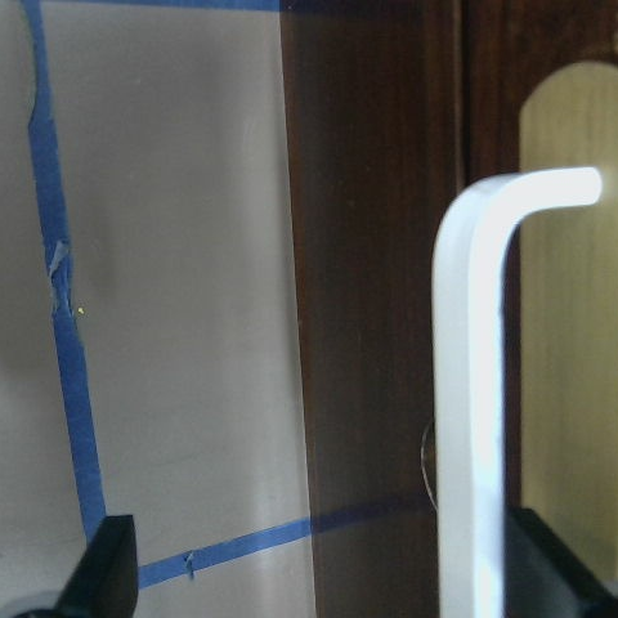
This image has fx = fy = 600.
The horizontal and vertical correction to target the brass plate @ x=586, y=323 is 5.7cm to the right and 5.8cm up.
The lateral offset of the pale handle @ x=469, y=388 from the gripper fingertips is 2.9cm to the right.
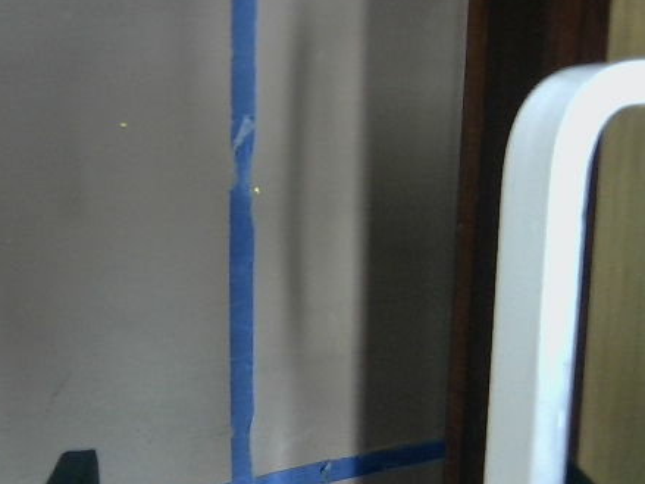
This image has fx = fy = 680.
The horizontal and vertical correction to target the white handle @ x=539, y=302 is 4.4cm to the right and 4.4cm up.
